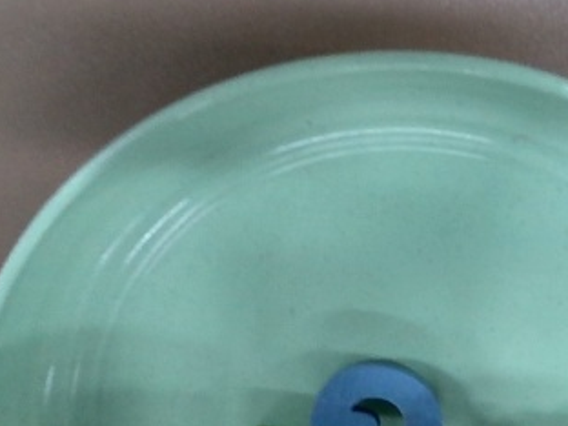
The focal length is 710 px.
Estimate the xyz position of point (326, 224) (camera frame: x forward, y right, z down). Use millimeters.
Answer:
(161, 10, 3)

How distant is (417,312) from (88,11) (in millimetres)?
101

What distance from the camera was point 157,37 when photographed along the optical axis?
165 millimetres

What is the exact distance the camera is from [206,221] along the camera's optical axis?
0.544 feet

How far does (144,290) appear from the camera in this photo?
17.3 cm

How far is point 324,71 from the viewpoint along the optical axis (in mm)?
134

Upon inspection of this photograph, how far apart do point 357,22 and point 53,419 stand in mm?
118

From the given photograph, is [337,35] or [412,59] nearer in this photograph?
[412,59]

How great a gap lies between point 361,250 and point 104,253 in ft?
0.188

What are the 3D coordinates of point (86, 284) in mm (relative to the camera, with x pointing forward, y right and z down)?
(169, -44, 16)

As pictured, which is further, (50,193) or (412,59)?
(50,193)

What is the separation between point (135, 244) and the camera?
167mm

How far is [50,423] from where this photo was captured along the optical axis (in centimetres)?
17.9

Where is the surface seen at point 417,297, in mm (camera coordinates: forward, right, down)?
(161, 31, 20)

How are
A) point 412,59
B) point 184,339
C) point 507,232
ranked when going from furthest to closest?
1. point 184,339
2. point 507,232
3. point 412,59

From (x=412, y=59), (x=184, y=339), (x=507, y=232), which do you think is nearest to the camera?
(x=412, y=59)

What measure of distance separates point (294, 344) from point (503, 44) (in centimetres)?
8.5

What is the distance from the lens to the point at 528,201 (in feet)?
0.490

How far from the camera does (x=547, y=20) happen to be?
14.5 centimetres

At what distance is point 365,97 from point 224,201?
4.2 centimetres

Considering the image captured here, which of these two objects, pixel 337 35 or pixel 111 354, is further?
pixel 111 354

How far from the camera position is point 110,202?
0.156 meters

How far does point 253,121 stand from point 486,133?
0.049m
